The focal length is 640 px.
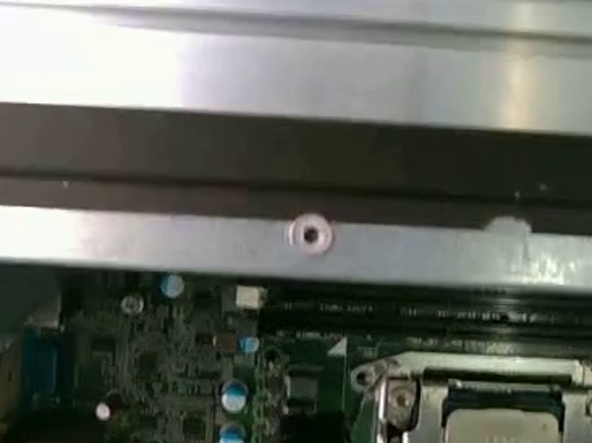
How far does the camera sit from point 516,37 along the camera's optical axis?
248mm

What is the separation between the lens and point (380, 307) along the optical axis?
22.5 centimetres

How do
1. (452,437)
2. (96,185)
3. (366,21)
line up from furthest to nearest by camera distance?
1. (366,21)
2. (452,437)
3. (96,185)

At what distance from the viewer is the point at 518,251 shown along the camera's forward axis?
2.99 inches

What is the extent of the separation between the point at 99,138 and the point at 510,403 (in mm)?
194

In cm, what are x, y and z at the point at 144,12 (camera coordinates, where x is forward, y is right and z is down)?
(24.0, -5.8, -8.0)

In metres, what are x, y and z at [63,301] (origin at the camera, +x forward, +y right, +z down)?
(0.203, -0.074, 0.025)

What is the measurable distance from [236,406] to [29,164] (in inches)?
6.33

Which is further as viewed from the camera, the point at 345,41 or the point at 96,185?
the point at 345,41

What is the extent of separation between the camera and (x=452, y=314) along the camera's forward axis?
22.7 cm

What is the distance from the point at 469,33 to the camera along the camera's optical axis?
24.7 cm

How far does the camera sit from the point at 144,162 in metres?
0.07

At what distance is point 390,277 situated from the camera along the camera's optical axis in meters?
0.07

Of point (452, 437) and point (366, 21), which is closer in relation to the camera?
point (452, 437)

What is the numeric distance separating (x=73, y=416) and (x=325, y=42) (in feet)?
0.53

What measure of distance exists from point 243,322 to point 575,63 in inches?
6.34

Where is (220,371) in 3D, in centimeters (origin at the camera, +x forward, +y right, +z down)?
(22.5, -2.6, 5.2)

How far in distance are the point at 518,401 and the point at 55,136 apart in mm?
198

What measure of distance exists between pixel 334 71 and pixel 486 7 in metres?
0.06

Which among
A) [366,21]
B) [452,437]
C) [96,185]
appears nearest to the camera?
[96,185]

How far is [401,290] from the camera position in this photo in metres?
0.22

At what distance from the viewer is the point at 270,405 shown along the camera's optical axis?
225 millimetres

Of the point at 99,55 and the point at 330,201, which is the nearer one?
the point at 330,201
